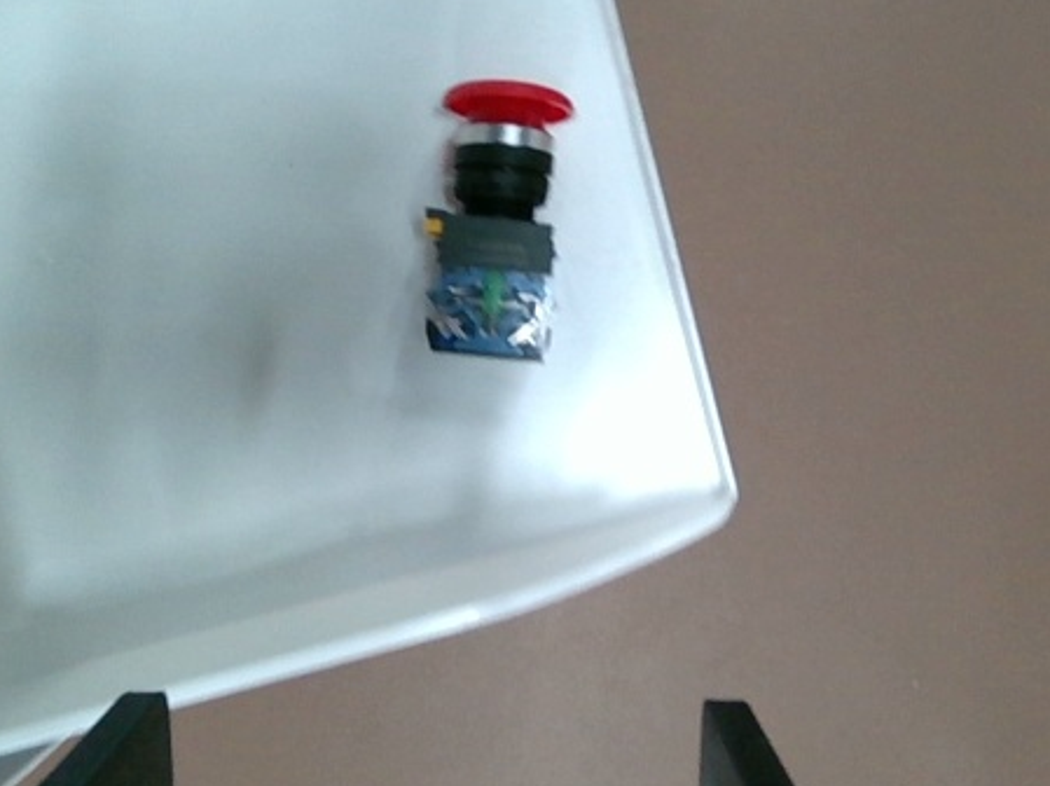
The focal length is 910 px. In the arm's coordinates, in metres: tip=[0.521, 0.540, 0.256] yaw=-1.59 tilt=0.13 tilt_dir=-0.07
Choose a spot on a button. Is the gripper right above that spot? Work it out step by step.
Button: at (501, 246)
Spot straight below the gripper: (463, 586)
Offset right in the image: about 0.013 m
Offset up in the image: about 0.101 m
Image right, in the arm's axes = (cos(yaw), sin(yaw)) = (cos(-1.59), sin(-1.59)) = (-0.019, -1.000)
Image up, in the arm's axes = (-sin(yaw), cos(yaw)) = (1.000, -0.019)
Move = offset right * image right + offset up * image up = 0.013 * (-0.019, -1.000) + 0.101 * (1.000, -0.019) = (0.101, -0.015) m
Target = tip + move = (0.521, 0.540) + (0.101, -0.015) = (0.622, 0.525) m
Distance to move = sqrt(0.101^2 + (-0.015)^2) = 0.102 m
Lined up (within 0.02 m)? 0.102 >= 0.02, so no
